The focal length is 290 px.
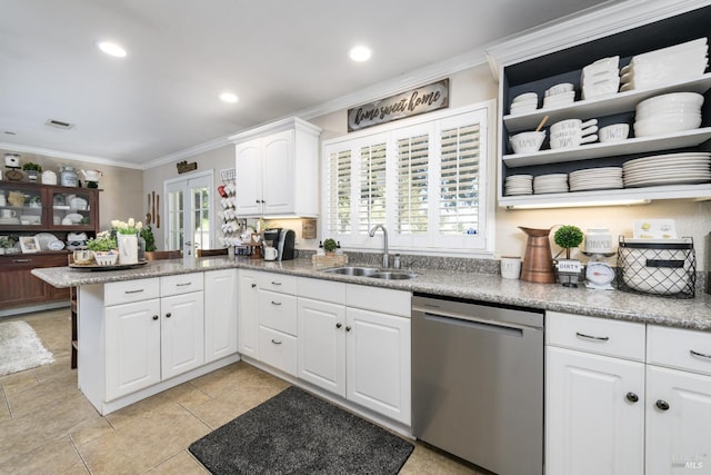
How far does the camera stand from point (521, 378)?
1346 mm

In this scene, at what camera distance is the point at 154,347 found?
7.01 feet

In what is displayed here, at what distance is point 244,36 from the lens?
76.8 inches

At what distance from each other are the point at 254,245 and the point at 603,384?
3.04 metres

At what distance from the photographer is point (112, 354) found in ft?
6.33

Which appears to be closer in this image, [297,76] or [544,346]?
[544,346]

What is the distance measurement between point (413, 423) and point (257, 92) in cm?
294

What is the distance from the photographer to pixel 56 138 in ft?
13.5

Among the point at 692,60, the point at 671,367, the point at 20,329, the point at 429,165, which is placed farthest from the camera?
the point at 20,329

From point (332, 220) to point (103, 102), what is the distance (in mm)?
2613

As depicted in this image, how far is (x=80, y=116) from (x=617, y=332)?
16.4 ft

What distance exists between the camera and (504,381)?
4.52 ft

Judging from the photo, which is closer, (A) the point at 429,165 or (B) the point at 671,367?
(B) the point at 671,367

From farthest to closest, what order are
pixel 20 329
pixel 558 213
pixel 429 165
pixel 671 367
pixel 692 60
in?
pixel 20 329
pixel 429 165
pixel 558 213
pixel 692 60
pixel 671 367

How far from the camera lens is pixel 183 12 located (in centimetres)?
173

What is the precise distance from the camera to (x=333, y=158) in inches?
115

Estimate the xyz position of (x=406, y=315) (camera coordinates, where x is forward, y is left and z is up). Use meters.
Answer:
(1.70, -0.29, -0.45)

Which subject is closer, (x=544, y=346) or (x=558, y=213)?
(x=544, y=346)

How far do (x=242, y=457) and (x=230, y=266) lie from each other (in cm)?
148

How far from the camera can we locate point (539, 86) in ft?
6.18

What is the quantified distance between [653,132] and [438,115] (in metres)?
1.25

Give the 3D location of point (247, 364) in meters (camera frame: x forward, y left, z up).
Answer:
(2.72, 1.00, -1.17)

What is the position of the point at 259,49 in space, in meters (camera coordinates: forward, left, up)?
(2.09, 0.68, 1.34)
